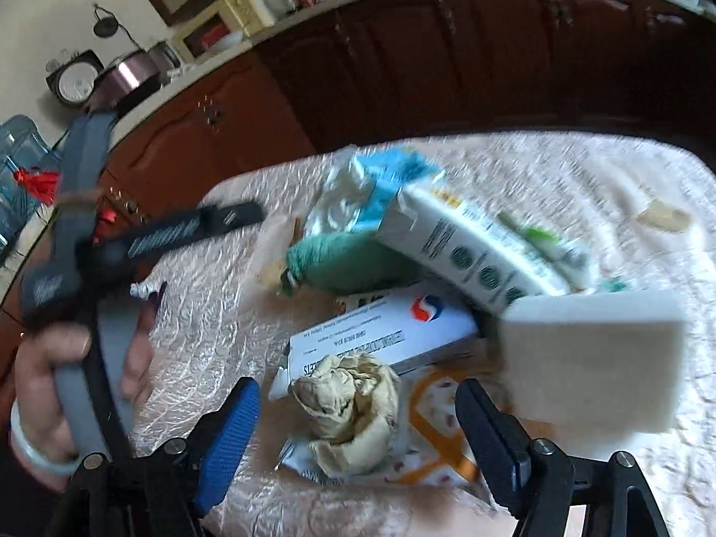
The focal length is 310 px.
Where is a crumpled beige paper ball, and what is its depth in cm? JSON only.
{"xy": [349, 419], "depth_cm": 11.7}
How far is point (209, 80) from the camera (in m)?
0.79
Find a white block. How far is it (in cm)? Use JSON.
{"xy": [596, 357], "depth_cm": 8.4}
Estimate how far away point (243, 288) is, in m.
0.30
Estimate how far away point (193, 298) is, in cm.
33.0
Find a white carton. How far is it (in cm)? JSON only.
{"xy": [479, 257], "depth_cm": 13.4}
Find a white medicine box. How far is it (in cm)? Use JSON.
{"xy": [390, 338], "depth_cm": 15.0}
